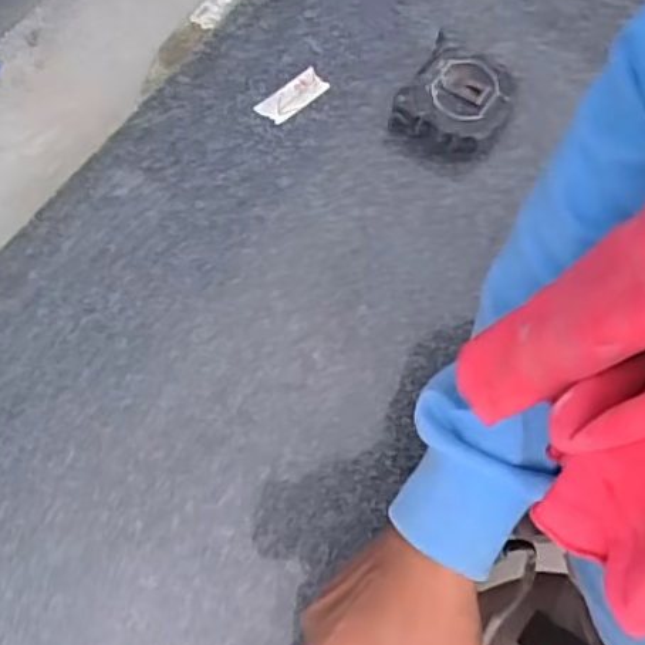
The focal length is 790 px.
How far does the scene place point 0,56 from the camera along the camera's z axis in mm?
684

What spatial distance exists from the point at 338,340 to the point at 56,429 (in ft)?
0.69

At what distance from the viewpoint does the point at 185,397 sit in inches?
22.41

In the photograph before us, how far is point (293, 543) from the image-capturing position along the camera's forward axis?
54.7 cm

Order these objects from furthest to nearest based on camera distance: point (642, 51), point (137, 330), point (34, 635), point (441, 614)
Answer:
point (137, 330), point (34, 635), point (441, 614), point (642, 51)

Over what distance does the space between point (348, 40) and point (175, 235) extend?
226mm

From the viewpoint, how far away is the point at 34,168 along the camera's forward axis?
663 mm

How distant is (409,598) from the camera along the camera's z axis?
0.39 meters

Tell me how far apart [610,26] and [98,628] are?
0.62 metres

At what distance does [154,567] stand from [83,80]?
1.358 ft

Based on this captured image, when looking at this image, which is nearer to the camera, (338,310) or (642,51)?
(642,51)

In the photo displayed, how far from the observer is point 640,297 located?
245mm

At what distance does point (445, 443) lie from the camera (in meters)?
0.38

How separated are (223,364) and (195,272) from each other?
0.247 ft

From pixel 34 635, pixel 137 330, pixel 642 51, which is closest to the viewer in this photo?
pixel 642 51

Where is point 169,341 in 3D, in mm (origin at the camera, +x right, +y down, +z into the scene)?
(-112, 13, 580)

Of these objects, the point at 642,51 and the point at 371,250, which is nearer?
the point at 642,51

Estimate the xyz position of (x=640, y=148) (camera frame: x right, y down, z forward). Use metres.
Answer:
(0.130, -0.072, 0.324)

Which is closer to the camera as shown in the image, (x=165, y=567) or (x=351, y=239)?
(x=165, y=567)

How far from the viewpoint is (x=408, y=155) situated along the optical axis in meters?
0.63

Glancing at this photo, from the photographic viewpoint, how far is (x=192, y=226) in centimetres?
60.6

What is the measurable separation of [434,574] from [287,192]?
0.33 m

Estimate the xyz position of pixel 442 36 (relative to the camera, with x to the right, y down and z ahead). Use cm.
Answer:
(9.7, -23.2, 63.1)
